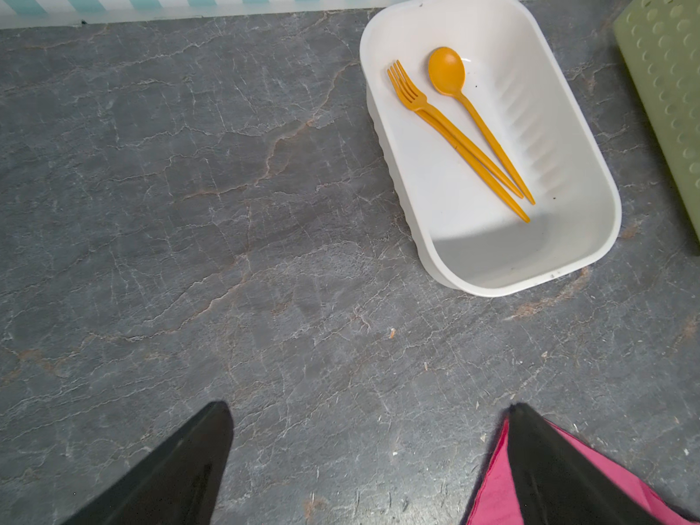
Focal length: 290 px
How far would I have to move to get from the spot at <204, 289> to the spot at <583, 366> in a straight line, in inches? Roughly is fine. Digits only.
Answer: 14
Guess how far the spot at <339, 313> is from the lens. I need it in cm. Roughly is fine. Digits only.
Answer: 26
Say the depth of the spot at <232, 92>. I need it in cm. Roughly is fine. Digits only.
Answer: 30
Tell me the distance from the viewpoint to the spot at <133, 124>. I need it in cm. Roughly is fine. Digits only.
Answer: 29
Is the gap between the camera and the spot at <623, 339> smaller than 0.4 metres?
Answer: yes
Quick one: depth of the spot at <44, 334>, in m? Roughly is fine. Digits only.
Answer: 0.26
